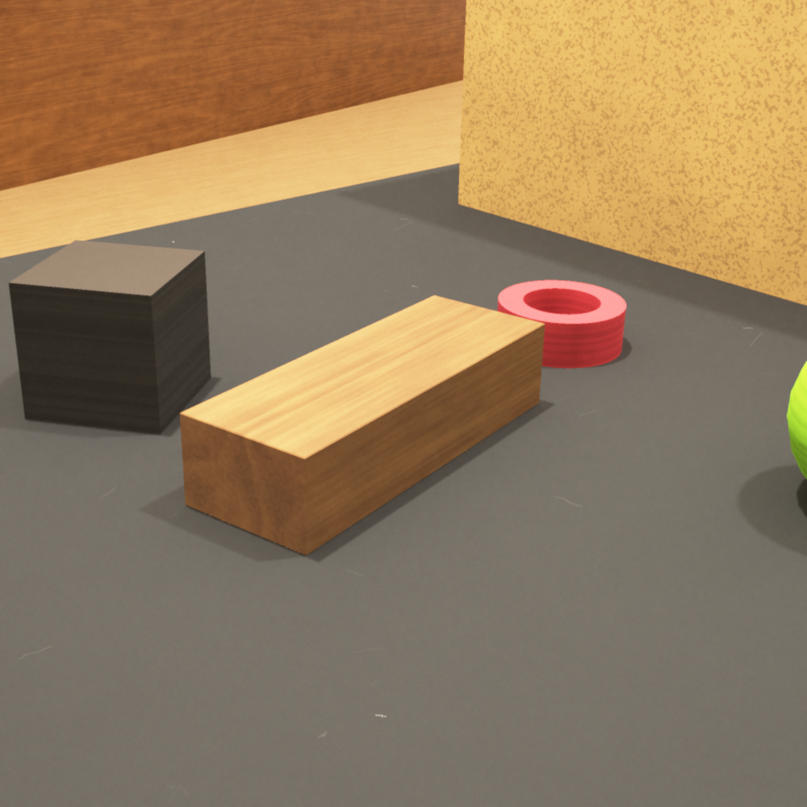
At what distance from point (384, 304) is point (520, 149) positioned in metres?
0.16

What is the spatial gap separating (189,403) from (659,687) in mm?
215

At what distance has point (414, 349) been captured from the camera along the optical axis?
0.41 m

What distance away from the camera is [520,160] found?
661mm

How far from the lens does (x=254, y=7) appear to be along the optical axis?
4648 millimetres

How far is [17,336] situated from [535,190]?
0.33m

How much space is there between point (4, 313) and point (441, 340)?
0.706ft

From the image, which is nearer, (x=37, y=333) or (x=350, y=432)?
(x=350, y=432)

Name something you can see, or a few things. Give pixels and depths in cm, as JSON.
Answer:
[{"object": "block", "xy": [358, 420], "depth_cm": 36.1}]

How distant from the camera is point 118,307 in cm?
40.4

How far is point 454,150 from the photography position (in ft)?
14.99

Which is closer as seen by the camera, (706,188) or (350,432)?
(350,432)

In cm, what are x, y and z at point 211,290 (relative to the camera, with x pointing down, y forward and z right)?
(-5.2, 55.9, -8.9)

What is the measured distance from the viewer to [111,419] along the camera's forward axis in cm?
42.3

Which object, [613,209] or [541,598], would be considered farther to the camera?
[613,209]

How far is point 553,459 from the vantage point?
0.41 meters

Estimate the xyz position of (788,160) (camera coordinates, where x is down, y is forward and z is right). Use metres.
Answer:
(-0.109, 0.544, 0.173)

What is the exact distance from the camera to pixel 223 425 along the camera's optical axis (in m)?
0.35
